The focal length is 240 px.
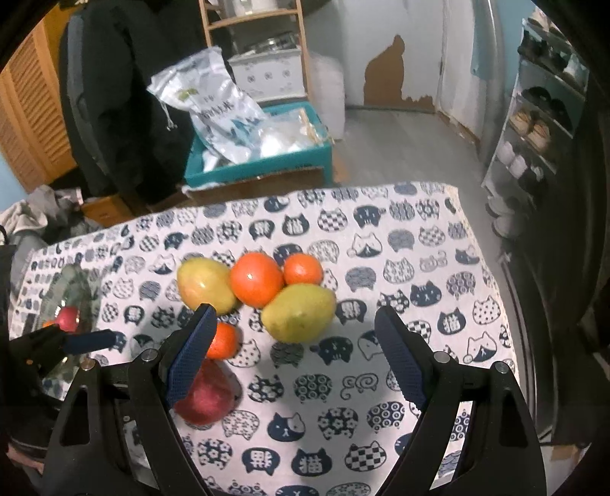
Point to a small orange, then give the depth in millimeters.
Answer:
(222, 341), 232 millimeters

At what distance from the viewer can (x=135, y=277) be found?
315mm

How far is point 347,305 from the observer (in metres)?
0.28

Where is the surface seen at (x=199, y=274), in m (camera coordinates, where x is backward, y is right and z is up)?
(-0.256, -0.110, -0.032)

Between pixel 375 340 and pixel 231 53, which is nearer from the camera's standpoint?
pixel 375 340

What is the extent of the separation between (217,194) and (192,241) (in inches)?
8.87

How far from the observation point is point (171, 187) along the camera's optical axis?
2.813 feet

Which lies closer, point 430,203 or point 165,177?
point 430,203

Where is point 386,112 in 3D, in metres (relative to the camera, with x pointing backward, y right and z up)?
(-1.355, 0.638, 0.934)

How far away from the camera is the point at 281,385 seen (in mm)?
229

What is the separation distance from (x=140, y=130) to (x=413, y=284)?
766 mm

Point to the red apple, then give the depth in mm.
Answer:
(206, 392), 178 mm

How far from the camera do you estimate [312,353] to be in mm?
249

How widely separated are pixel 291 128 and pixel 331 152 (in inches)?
4.29

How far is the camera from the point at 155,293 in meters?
0.31

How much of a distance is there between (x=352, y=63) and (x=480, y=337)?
157.9 cm

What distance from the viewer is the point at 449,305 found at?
0.24 meters

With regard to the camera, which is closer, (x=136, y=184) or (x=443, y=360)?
(x=443, y=360)

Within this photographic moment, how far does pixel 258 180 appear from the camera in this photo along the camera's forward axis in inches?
20.76
